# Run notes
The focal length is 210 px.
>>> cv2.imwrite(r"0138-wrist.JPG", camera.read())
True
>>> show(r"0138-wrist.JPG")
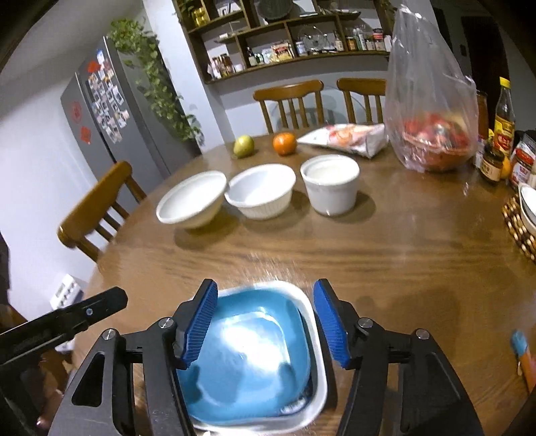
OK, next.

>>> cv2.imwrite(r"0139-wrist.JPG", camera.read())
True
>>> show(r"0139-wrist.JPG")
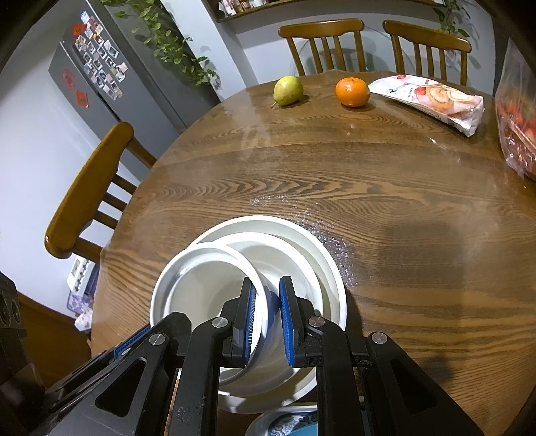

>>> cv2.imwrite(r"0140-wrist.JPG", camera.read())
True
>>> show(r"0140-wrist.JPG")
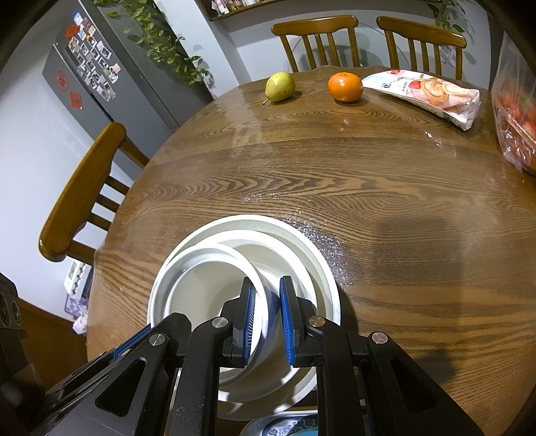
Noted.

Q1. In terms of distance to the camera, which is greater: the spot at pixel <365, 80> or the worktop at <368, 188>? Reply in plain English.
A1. The spot at pixel <365, 80>, I'd say.

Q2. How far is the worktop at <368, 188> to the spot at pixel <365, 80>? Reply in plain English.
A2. About 28 cm.

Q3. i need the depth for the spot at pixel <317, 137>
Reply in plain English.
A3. It's about 26 cm away.

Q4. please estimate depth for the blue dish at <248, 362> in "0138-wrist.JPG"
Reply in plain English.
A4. Depth: 17 cm.

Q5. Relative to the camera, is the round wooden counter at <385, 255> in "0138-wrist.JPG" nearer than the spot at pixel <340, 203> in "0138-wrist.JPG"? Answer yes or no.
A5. yes

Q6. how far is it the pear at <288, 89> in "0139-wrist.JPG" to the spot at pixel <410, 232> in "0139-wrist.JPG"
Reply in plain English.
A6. Best guess: 32 cm.

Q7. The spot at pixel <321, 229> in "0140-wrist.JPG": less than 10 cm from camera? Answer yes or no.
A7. no

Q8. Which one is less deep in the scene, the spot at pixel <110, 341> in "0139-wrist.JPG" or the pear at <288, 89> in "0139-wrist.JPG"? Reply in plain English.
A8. The spot at pixel <110, 341> in "0139-wrist.JPG" is nearer.

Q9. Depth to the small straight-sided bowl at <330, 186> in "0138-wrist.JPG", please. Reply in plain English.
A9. Roughly 26 cm from the viewpoint.

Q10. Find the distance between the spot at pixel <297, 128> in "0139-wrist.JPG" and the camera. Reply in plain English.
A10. Looks like 31 cm.

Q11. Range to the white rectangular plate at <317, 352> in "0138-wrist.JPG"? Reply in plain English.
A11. About 15 cm.

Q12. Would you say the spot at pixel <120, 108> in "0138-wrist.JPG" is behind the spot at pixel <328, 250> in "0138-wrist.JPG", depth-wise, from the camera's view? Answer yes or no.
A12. yes

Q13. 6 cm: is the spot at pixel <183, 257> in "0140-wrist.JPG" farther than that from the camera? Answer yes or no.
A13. yes

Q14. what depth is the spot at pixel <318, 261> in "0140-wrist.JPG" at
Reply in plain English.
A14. Estimated at 12 cm.

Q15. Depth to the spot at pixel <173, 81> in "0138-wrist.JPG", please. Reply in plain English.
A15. Estimated at 111 cm.

